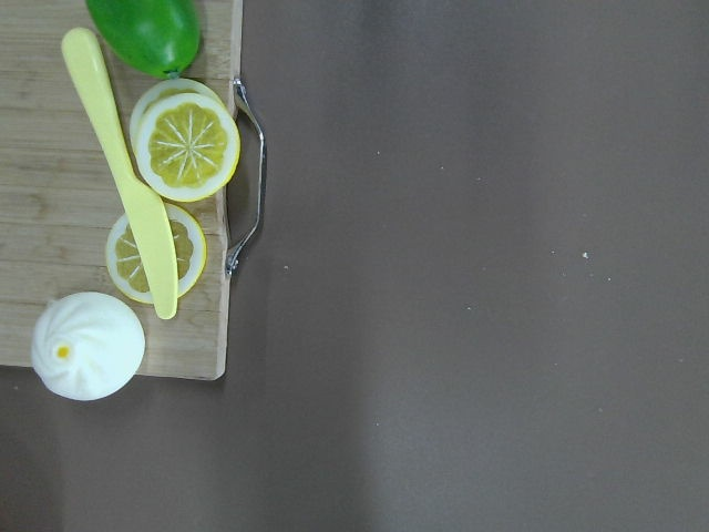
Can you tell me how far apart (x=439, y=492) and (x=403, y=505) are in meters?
0.023

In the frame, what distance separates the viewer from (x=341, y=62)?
1.002ft

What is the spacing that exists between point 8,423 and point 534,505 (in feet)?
1.076

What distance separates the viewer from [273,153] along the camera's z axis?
0.309m

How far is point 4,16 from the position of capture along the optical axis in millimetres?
307

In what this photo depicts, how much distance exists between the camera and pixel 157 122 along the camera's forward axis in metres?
0.284

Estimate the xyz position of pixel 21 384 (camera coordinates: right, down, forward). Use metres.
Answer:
(-0.209, 0.075, 0.319)

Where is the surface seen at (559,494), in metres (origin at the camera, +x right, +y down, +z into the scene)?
(0.121, 0.137, 0.304)

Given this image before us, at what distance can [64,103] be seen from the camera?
30.5 cm

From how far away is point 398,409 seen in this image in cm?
30.8

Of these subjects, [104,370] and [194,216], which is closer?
[104,370]

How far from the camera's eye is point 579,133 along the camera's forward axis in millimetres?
299

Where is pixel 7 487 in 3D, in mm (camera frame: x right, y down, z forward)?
(-220, 140, 321)

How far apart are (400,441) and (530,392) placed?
0.082 m

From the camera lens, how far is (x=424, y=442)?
308 mm

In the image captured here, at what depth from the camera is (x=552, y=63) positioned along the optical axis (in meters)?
0.299

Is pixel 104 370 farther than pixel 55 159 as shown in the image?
No

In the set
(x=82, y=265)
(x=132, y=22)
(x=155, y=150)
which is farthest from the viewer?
(x=82, y=265)

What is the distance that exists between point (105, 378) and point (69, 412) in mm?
71

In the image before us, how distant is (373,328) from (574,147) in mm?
159

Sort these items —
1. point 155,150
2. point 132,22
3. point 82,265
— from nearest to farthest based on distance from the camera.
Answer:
point 132,22 → point 155,150 → point 82,265

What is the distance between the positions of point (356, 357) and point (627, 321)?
16.1 centimetres
